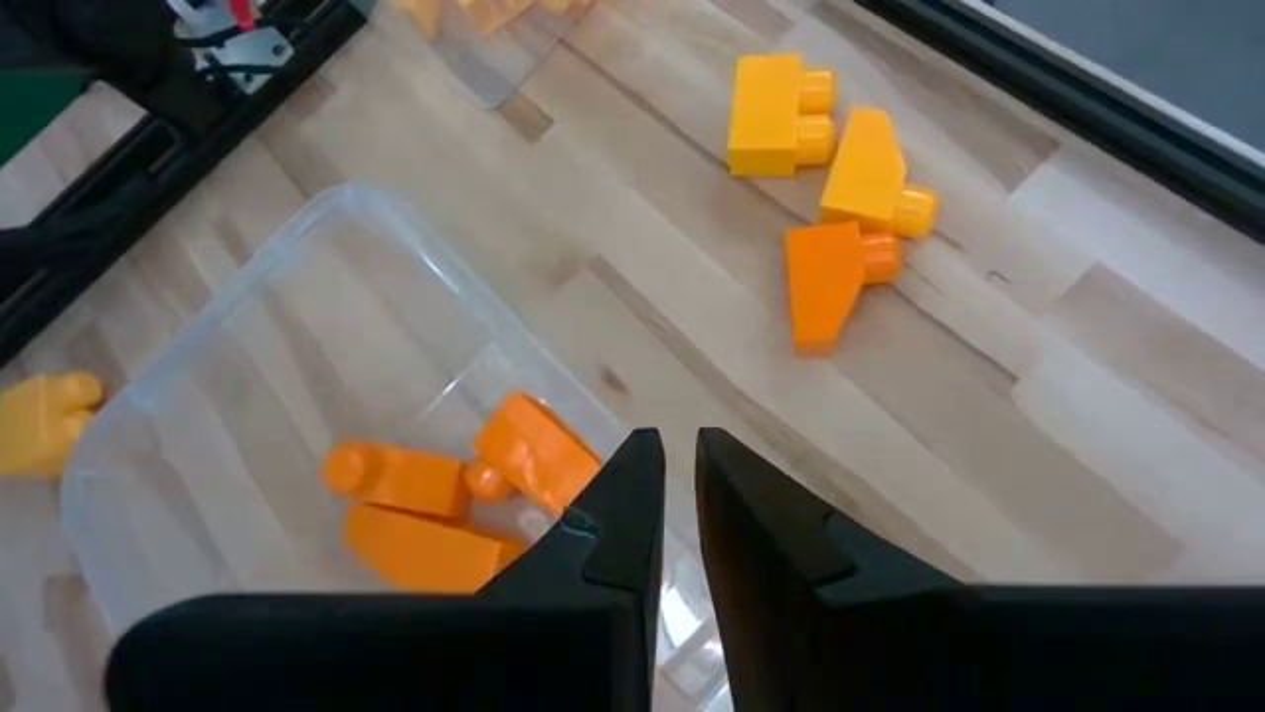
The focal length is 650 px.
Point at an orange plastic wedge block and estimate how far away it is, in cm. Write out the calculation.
Pixel: (388, 475)
Edge pixels: (325, 463), (466, 491)
Apparent span = √((466 − 325)² + (491 − 463)²) = 144 px
True span ≈ 7.5 cm
Distance = focal length × true span ÷ apparent span = 650 × 7.5 ÷ 144 = 33.9 cm
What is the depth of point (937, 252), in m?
0.349
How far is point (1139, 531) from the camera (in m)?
0.291
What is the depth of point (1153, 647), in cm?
3.5
